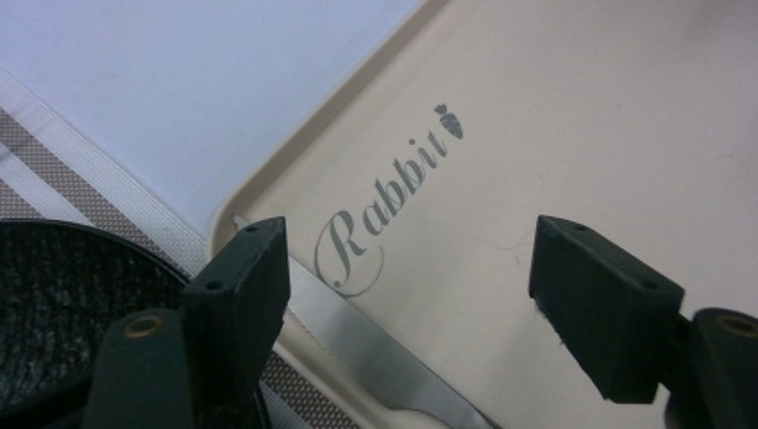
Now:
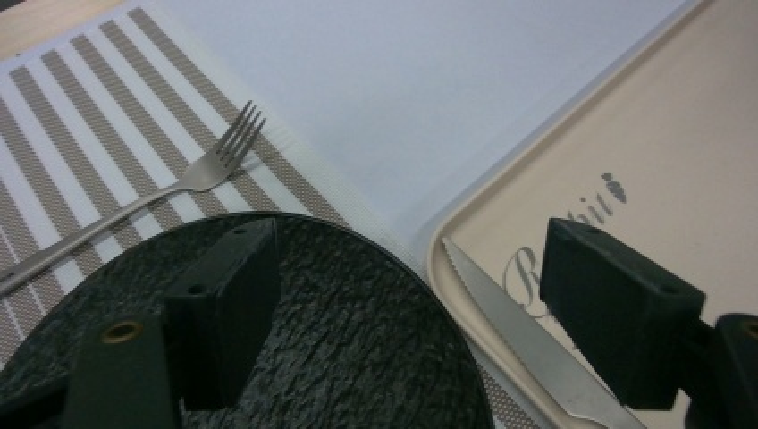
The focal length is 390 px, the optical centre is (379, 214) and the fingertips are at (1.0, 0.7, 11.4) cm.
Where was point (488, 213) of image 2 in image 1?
[297, 176]
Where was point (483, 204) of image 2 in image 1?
[290, 166]
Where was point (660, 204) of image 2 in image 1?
[501, 134]
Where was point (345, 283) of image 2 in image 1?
[99, 296]
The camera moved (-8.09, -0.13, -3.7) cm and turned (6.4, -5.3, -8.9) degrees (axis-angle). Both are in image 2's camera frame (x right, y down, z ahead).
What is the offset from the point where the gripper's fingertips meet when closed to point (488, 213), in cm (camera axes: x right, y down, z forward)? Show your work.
In image 1: (297, 176)
Lens distortion: small
With the camera's turn undone = (297, 176) rotated by (-6.4, 5.3, 8.9) degrees = (338, 211)
Disparity in x = 338 - 488 = -150 px
Pixels from centre = 338 - 379 = -41 px
Depth = (focal length × move right - pixels from centre × move ahead) / disparity = (390 × (-8.09) - (-41) × (-3.7)) / (-150) = (-3155.1 - 151.7) / (-150) = -3306.8 / (-150) = 22.0 cm
Right of the camera = (x - centre x) × depth / focal length = (488 - 379) × 22.0 / 390 = 6.1 cm
Down from the camera = (y - centre y) × depth / focal length = (213 - 214) × 22.0 / 390 = -0.1 cm
From the fingertips = (right, down, depth) - fingertips = (6.1, -0.1, 22.0) - (1.0, 0.7, 11.4) = (5.1, -0.8, 10.6) cm
Between the fingers? no
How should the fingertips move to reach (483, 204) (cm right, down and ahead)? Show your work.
In image 1: (290, 166)
Lens distortion: small
With the camera's turn undone = (290, 166) rotated by (-6.4, 5.3, 8.9) degrees = (333, 200)
Disparity in x = 333 - 483 = -150 px
Pixels from centre = 333 - 379 = -46 px
Depth = (focal length × move right - pixels from centre × move ahead) / disparity = (390 × (-8.09) - (-46) × (-3.7)) / (-150) = (-3155.1 - 170.2) / (-150) = -3325.3 / (-150) = 22.2 cm
Right of the camera = (x - centre x) × depth / focal length = (483 - 379) × 22.2 / 390 = 5.9 cm
Down from the camera = (y - centre y) × depth / focal length = (204 - 214) × 22.2 / 390 = -0.6 cm
From the fingertips = (right, down, depth) - fingertips = (5.9, -0.6, 22.2) - (1.0, 0.7, 11.4) = (4.9, -1.3, 10.8) cm
Between the fingers? no
